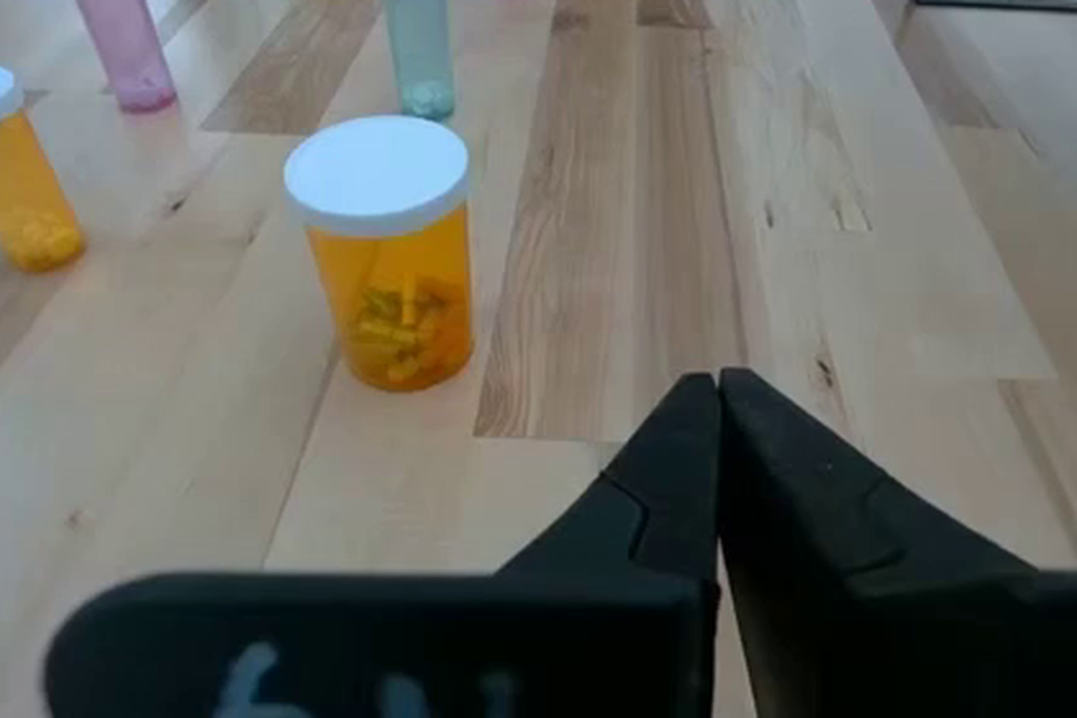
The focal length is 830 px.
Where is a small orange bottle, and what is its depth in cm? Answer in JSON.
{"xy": [380, 170], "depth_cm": 20.6}
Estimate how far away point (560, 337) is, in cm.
25.8
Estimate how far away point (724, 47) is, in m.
0.415
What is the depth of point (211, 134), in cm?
33.3
